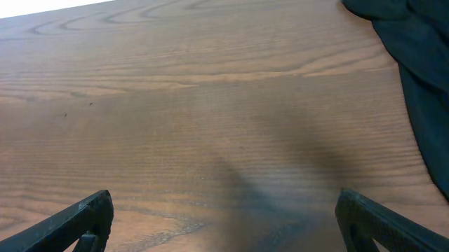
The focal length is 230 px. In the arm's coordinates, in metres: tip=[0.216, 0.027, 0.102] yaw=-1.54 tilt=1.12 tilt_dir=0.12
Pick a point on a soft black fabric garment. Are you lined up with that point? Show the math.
Soft black fabric garment: at (410, 22)
Going straight down, the gripper lands: below the image
Error right in the image: about 0.233 m
Error up in the image: about 0.264 m
Image right, in the arm's axes = (cos(yaw), sin(yaw)) = (cos(-1.54), sin(-1.54)) = (0.031, -1.000)
Image up, in the arm's axes = (-sin(yaw), cos(yaw)) = (1.000, 0.031)
Move = error right * image right + error up * image up = 0.233 * (0.031, -1.000) + 0.264 * (1.000, 0.031) = (0.271, -0.225) m
Target = tip + move = (0.216, 0.027) + (0.271, -0.225) = (0.487, -0.198) m
Length of the move = sqrt(0.271^2 + (-0.225)^2) = 0.352 m
Lined up (within 0.02 m)? 0.352 >= 0.02, so no
